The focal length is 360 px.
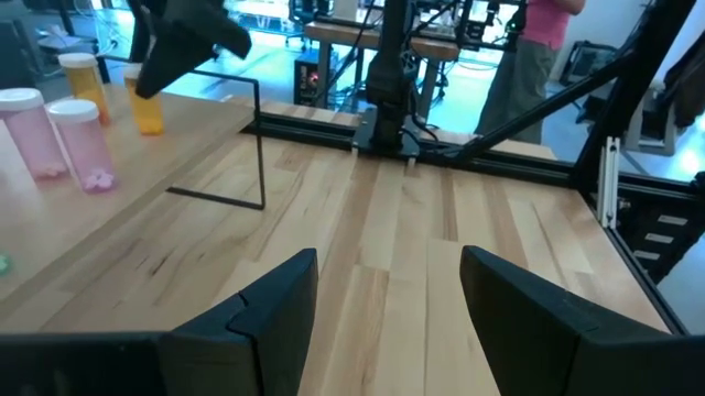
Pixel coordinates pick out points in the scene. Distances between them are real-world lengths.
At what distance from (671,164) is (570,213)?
2433 mm

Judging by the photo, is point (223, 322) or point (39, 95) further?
point (39, 95)

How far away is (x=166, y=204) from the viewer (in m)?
0.493

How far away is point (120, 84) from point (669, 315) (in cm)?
71.9

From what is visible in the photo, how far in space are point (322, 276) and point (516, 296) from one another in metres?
0.352

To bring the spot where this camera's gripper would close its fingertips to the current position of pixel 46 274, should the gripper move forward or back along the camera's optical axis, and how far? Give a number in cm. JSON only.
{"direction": "forward", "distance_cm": 8.7}

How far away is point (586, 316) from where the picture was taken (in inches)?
2.49

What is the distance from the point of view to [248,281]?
1.296ft

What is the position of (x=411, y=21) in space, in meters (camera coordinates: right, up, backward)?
(0.087, 0.285, -0.561)

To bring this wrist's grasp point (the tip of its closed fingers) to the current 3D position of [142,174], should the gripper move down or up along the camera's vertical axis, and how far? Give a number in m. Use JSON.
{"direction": "up", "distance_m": 0.041}

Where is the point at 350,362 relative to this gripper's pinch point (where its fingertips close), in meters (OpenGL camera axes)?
(-0.015, -0.129, -0.218)

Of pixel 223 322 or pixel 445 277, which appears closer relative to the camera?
pixel 223 322

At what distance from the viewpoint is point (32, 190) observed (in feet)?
0.824

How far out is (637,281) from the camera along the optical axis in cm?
46.4

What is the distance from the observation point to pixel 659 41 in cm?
50.5

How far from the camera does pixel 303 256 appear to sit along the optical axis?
98mm

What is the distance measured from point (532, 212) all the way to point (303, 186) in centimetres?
37.1

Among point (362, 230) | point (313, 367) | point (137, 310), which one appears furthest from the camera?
point (362, 230)

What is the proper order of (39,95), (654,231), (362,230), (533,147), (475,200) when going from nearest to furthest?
1. (39,95)
2. (362,230)
3. (475,200)
4. (654,231)
5. (533,147)

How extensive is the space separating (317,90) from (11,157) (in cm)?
188.8

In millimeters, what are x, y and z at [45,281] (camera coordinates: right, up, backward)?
(-172, -44, -196)

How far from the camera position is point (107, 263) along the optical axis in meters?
0.393

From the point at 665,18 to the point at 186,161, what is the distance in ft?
2.108

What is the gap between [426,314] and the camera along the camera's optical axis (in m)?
0.384

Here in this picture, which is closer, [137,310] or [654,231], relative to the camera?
[137,310]

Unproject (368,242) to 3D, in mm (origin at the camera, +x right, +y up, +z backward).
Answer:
(16, -54, -470)

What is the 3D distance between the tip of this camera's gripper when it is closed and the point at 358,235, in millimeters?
372
